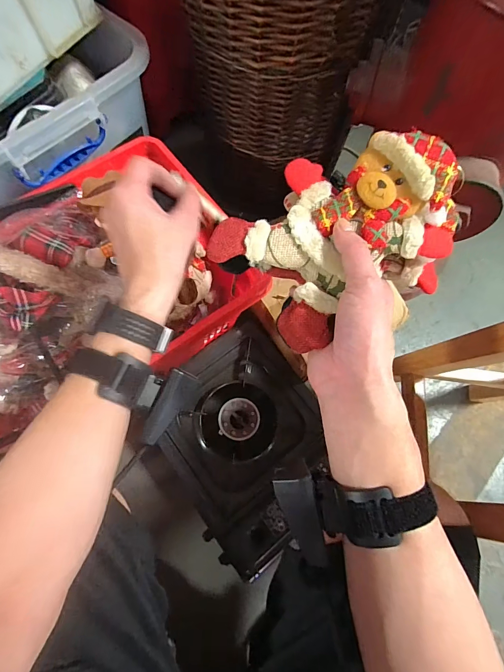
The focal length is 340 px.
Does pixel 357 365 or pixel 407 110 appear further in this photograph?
pixel 407 110

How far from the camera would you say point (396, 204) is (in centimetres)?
25.4

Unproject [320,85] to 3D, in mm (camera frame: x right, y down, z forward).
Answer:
(103, -377, 504)

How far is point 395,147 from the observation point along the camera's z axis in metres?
0.250

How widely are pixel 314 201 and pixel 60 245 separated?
352 millimetres

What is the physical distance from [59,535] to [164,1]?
849 mm

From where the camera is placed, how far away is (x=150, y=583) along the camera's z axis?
0.332 metres

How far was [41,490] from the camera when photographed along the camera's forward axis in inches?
8.60

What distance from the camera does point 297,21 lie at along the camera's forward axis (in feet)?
1.374

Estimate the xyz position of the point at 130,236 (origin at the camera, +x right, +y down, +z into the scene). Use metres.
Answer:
(-0.098, -0.080, 0.270)

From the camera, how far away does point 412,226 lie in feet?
0.838

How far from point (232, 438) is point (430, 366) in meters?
0.313

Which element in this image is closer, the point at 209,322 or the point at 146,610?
the point at 146,610

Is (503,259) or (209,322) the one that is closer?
(209,322)

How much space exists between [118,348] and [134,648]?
265 millimetres

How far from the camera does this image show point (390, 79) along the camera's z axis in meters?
0.439

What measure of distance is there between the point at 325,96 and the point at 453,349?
43.1 cm

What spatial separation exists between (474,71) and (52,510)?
578 mm

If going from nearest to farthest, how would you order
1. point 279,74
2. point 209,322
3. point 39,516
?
point 39,516 < point 209,322 < point 279,74

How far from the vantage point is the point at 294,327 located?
0.264m

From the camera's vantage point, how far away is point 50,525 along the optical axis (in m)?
0.215

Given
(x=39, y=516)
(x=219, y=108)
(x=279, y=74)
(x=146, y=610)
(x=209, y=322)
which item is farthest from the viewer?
(x=219, y=108)

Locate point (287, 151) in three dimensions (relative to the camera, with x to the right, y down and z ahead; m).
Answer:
(0.066, -0.339, 0.616)
